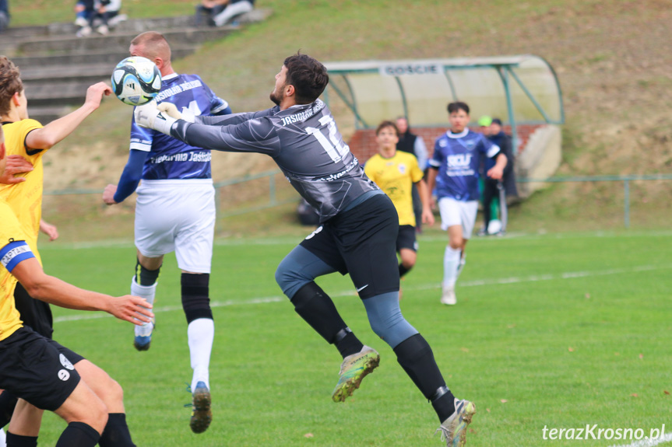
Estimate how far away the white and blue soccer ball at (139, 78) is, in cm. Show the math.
Edges: (111, 80), (161, 80)
Real size ≈ 29.4 cm
Size in the image = 161 - 111 = 50 px
Focal length ≈ 1640 px
Depth = focal length * real size / size in the image = 1640 * 29.4 / 50 = 964.3 cm
